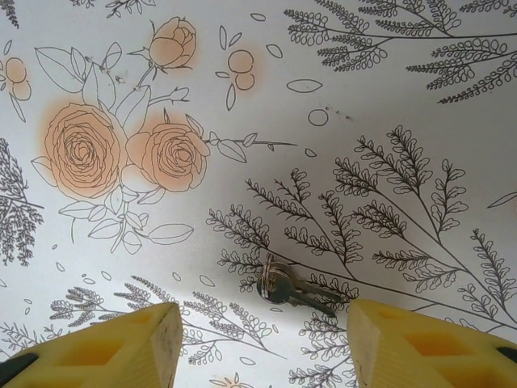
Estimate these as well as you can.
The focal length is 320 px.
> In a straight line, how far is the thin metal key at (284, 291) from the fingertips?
20 millimetres
